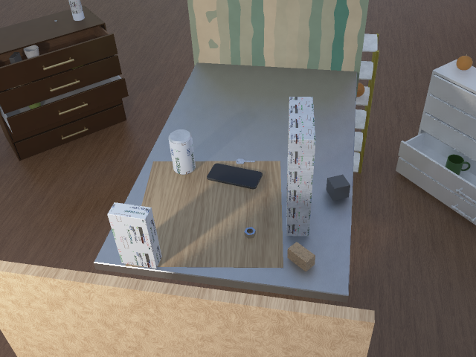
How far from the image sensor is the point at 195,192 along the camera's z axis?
56.87 inches

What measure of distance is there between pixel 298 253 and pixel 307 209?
0.361 ft

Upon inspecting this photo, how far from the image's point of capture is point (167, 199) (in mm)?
1426

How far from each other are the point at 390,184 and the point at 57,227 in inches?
66.06

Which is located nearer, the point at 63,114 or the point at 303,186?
the point at 303,186

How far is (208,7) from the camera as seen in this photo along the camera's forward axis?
1.86 metres

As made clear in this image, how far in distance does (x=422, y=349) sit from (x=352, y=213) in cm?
74.2

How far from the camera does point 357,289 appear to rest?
213.9cm

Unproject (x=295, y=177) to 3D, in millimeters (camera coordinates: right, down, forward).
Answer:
(132, -3, 1174)

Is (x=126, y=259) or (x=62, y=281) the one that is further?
(x=126, y=259)

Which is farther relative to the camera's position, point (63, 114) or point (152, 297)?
point (63, 114)

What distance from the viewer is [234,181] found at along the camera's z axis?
4.785 feet

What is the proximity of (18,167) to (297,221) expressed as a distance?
210.3 centimetres

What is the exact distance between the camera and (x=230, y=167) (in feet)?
4.94

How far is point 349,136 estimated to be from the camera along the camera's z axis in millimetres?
1612

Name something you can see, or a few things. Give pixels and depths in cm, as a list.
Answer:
- phone (234, 175): 147.8 cm
- block (338, 187): 136.6 cm

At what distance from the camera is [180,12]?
4.38 metres

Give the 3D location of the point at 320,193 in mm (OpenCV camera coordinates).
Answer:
(231, 40, 1421)
